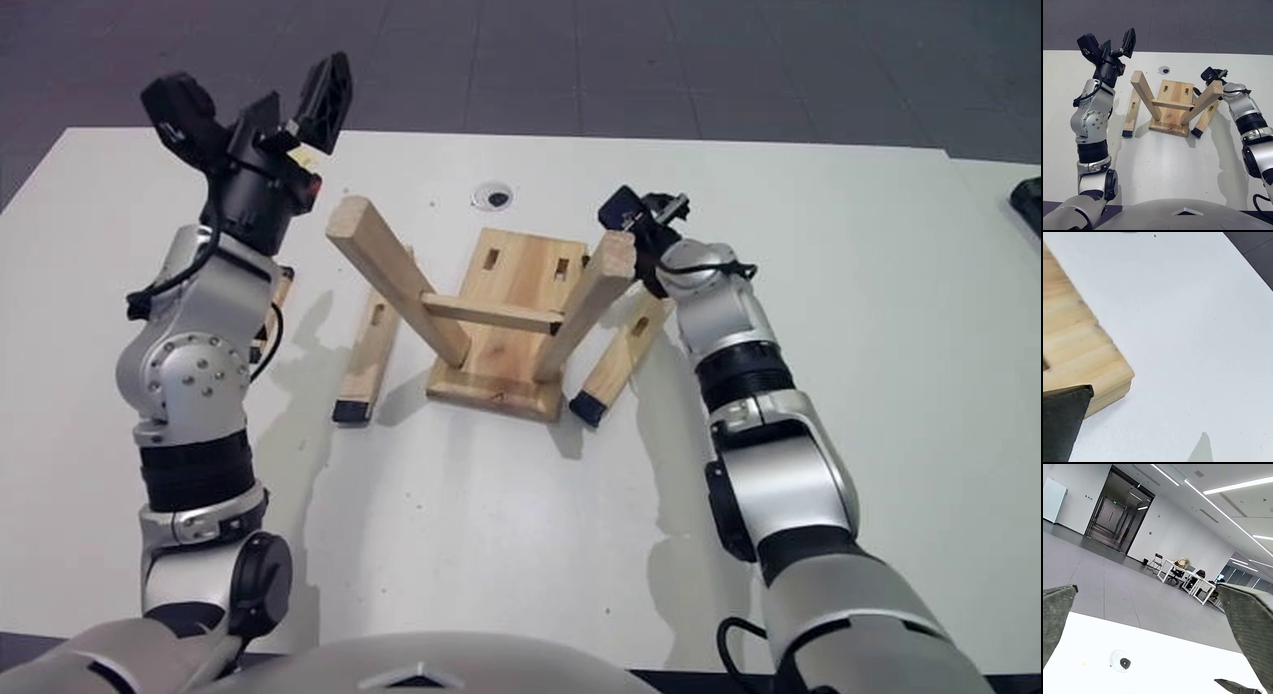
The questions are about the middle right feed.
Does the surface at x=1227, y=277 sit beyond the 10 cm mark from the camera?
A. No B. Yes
B. Yes
